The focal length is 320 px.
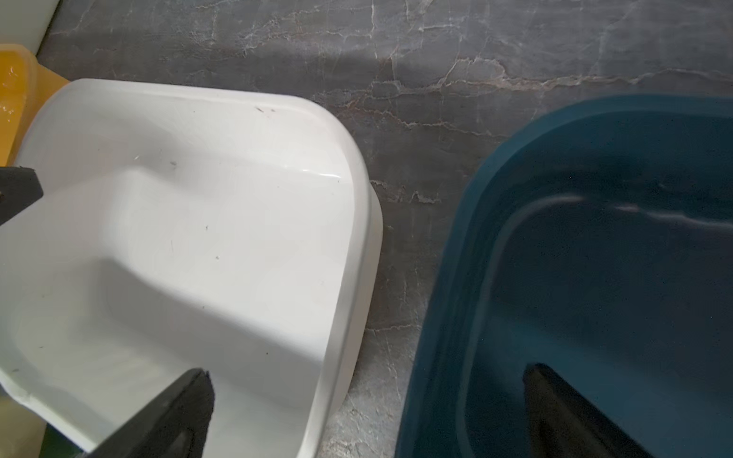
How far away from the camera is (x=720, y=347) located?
12.9 centimetres

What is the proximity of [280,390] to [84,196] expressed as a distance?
0.621 ft

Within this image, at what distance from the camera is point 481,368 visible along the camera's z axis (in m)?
0.15

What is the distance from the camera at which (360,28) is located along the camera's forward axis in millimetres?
207

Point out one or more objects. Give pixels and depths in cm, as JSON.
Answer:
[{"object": "white box", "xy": [360, 213], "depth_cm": 11.9}, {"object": "teal box", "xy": [655, 281], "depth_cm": 13.7}]

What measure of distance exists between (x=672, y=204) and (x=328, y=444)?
196 mm

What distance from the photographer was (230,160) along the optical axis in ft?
0.73

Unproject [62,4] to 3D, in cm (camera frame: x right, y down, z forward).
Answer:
(-33.9, -23.3, 34.0)

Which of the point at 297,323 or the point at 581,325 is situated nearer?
the point at 581,325

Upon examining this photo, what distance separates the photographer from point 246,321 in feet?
0.66

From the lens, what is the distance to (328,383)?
4.41 inches

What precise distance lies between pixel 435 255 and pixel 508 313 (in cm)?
4.2

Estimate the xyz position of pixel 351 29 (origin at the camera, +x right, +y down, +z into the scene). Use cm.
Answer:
(-1.0, -12.6, 20.9)

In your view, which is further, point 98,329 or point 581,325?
point 98,329

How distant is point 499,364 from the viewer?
6.00 inches

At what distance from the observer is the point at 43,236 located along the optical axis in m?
0.21

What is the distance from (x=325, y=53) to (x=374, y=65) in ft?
0.13

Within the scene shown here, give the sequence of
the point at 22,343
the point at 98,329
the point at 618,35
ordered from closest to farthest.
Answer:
the point at 618,35
the point at 22,343
the point at 98,329
